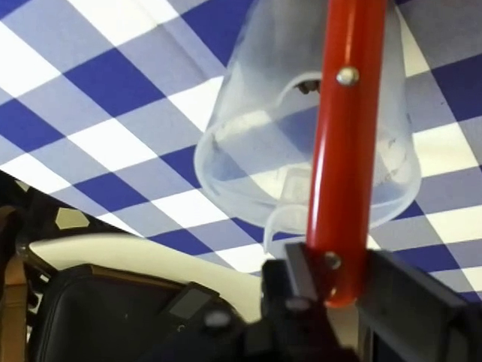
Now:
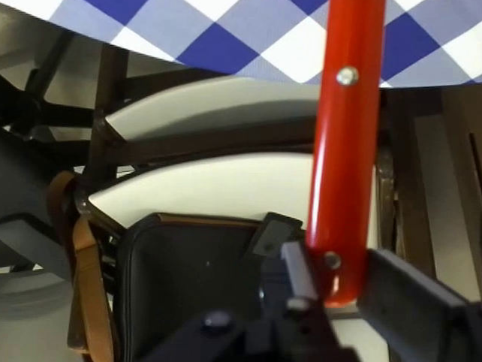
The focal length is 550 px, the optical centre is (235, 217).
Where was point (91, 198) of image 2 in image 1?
[31, 245]
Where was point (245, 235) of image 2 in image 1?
[165, 296]
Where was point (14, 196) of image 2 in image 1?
out of view
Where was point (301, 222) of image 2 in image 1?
[219, 294]
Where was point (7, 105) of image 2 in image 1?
out of view
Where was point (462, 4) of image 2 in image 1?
hidden
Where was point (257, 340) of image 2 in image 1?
on the gripper
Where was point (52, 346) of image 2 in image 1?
out of view
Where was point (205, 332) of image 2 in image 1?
on the gripper
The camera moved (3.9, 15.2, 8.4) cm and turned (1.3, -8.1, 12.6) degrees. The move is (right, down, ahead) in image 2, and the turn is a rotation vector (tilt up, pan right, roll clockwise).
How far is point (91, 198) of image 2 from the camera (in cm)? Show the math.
Same point in image 1: (31, 245)
Lens distortion: small
With the camera's turn undone = (31, 245) rotated by (-1.3, 8.1, -12.6) degrees = (126, 290)
Disparity in y = 290 - 198 = 92 px
Pixels from centre = 290 - 217 = 73 px
Depth = (focal length * move down - pixels from centre * move ahead) / disparity = (550 * 15.2 - 73 * 8.4) / 92 = (8360 - 613.2) / 92 = 7746.8 / 92 = 84.2 cm
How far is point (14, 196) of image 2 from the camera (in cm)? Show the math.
Same point in image 1: out of view, so can't triangulate
Depth by eye: about 112.3 cm
